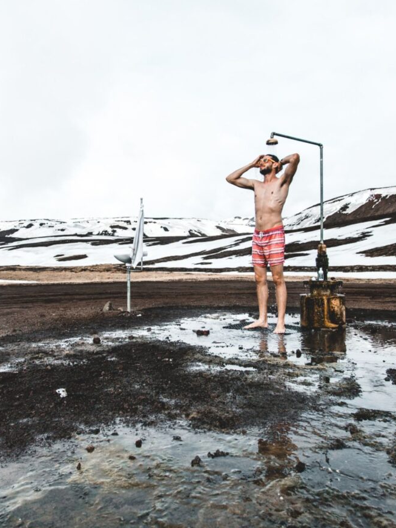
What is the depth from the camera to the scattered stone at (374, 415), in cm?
360.4
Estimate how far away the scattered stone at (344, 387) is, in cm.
437.1
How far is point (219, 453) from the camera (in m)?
2.92
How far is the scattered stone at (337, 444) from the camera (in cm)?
302.9
